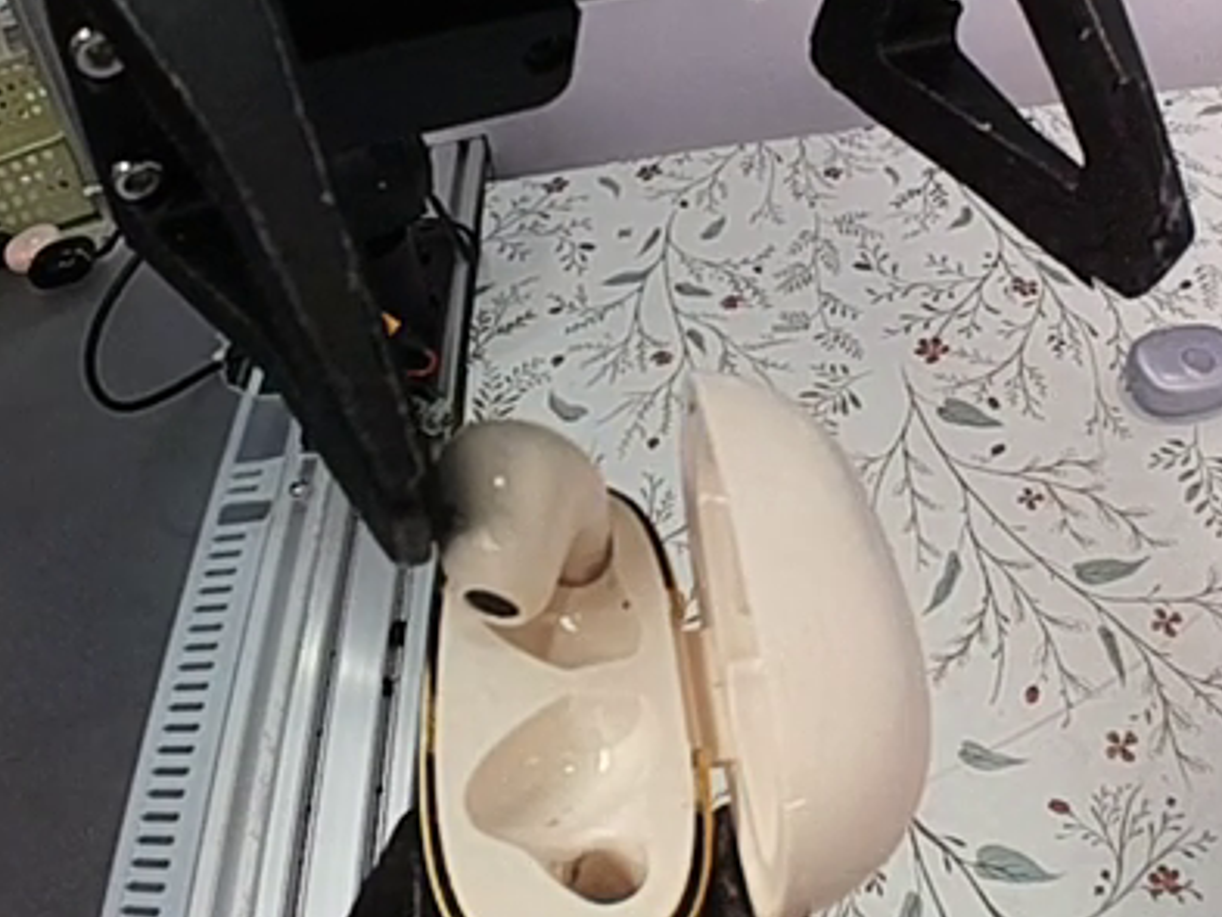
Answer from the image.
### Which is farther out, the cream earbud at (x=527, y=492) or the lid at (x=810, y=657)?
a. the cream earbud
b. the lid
a. the cream earbud

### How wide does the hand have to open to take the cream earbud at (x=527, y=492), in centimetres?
1.4 centimetres

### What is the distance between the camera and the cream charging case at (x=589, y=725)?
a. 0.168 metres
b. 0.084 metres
b. 0.084 metres

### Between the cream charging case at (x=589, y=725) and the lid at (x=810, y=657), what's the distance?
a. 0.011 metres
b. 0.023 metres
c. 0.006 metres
b. 0.023 metres

